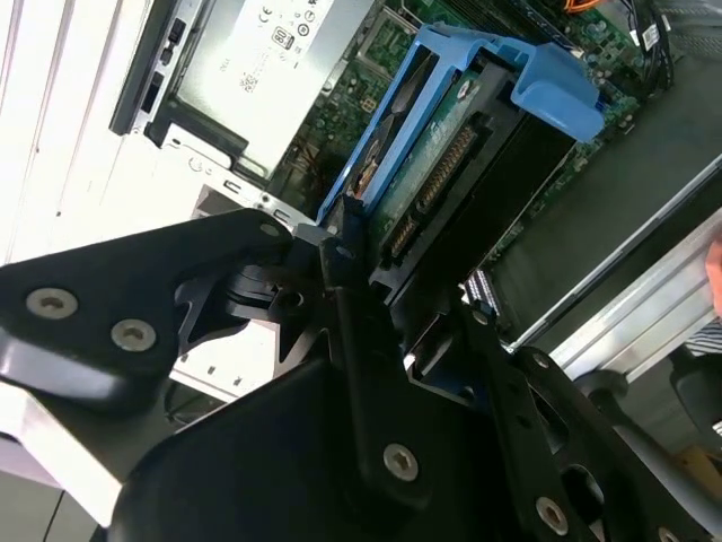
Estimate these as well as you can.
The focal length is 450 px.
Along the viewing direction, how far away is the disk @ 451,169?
around 11.8 centimeters
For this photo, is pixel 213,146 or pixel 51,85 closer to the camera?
pixel 213,146
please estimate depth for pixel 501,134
around 11.2 centimeters
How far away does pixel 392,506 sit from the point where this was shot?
around 5.9 centimeters
